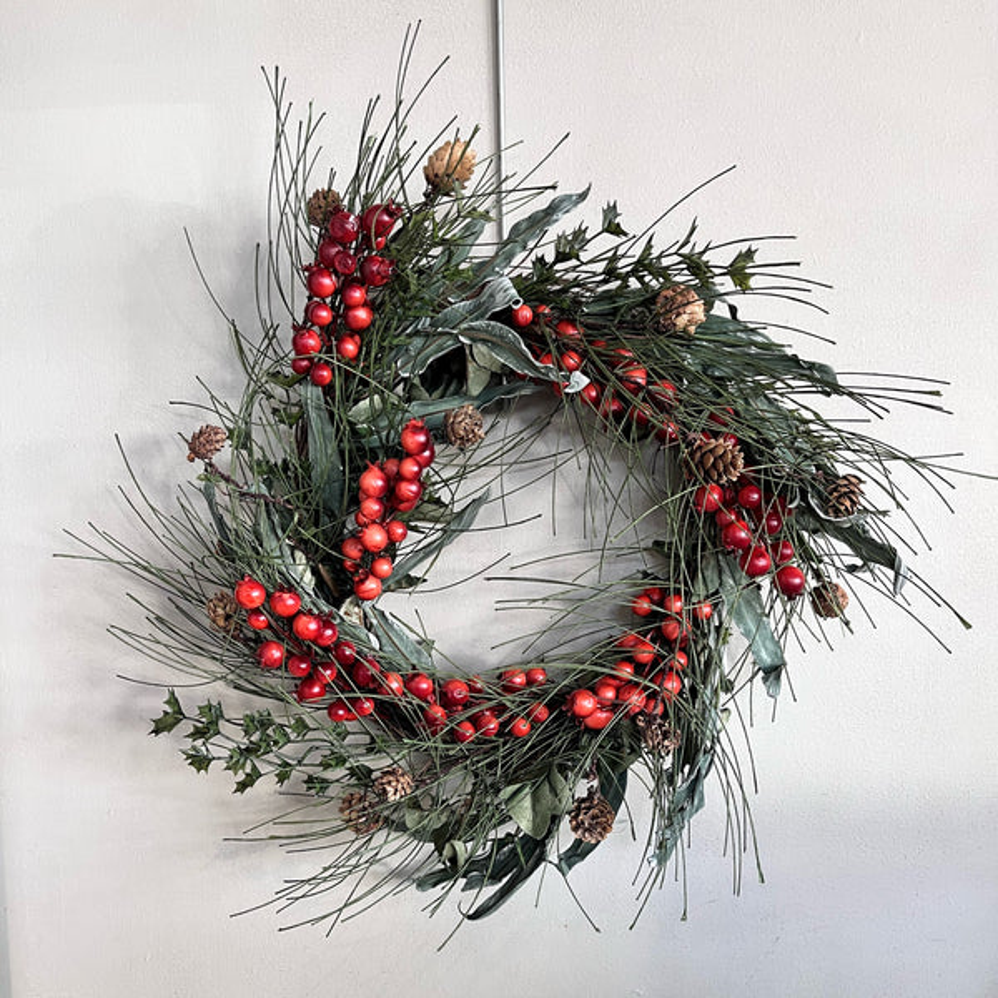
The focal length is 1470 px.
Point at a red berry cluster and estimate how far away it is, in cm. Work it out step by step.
Pixel: (375, 682)
Edge pixels: (235, 596), (531, 729)
Size in the image = sqrt((531 - 235)^2 + (729 - 596)^2) = 325 px
Real size ≈ 18.8 cm
Distance = focal length * real size / size in the image = 1470 * 18.8 / 325 = 85.0 cm
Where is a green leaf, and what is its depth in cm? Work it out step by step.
Pixel: (752, 624)
Edge pixels: (722, 556), (779, 692)
Size in the image = sqrt((779 - 722)^2 + (692 - 556)^2) = 147 px
Real size ≈ 8.6 cm
Distance = focal length * real size / size in the image = 1470 * 8.6 / 147 = 86.0 cm
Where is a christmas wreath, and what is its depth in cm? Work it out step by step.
Pixel: (438, 448)
Edge pixels: (278, 900), (691, 228)
Size in the image = sqrt((691 - 278)^2 + (900 - 228)^2) = 789 px
Real size ≈ 46.1 cm
Distance = focal length * real size / size in the image = 1470 * 46.1 / 789 = 85.9 cm
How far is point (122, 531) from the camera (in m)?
0.940
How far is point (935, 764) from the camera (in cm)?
93.6
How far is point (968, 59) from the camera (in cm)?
90.7
